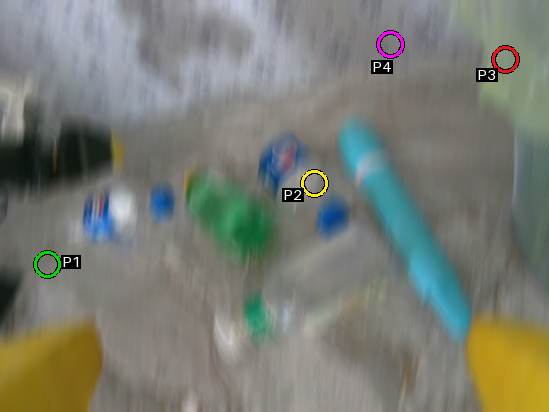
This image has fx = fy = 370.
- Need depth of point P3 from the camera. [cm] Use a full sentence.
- In this image, the depth of point P3 is roughly 11.0 cm.
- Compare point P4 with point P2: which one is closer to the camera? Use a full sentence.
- Of point P4 and point P2, nearest the camera position is point P2.
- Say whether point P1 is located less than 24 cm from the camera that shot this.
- no
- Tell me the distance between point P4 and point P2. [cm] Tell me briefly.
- Straight-line distance, point P4 to point P2: 24.4 cm.
